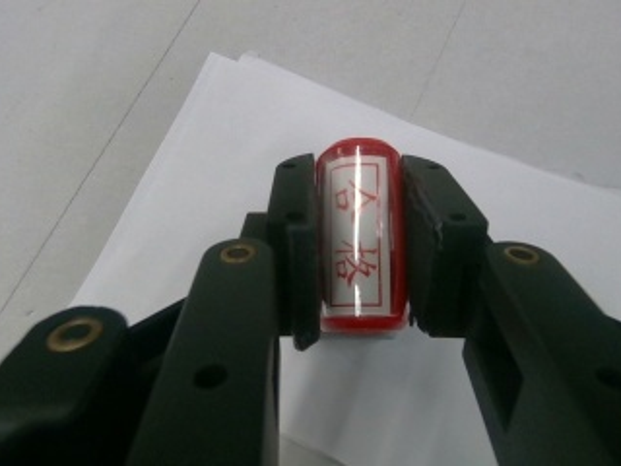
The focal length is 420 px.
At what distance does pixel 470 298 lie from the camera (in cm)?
8.5

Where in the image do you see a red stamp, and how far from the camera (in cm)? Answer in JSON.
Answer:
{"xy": [358, 241], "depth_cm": 10.1}

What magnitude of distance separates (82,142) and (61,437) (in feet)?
0.408

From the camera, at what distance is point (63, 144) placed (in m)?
0.149

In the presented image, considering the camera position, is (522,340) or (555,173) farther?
(555,173)

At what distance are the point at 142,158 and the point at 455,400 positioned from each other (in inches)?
4.97

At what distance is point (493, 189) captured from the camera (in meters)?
0.133

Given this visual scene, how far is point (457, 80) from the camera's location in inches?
5.82

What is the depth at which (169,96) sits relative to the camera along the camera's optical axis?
0.496 feet

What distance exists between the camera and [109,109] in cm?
15.1

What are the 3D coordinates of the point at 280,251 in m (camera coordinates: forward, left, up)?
(0.086, 0.006, -0.004)

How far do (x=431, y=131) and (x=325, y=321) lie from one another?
8.0 cm

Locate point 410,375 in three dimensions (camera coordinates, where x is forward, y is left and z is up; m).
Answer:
(0.121, -0.029, -0.041)

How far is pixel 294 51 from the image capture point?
15.3 cm

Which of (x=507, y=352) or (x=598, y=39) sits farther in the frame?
(x=598, y=39)

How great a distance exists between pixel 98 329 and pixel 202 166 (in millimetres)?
85

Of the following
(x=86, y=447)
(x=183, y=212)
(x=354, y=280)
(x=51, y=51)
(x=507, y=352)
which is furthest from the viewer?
(x=51, y=51)

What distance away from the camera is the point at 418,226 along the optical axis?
94mm
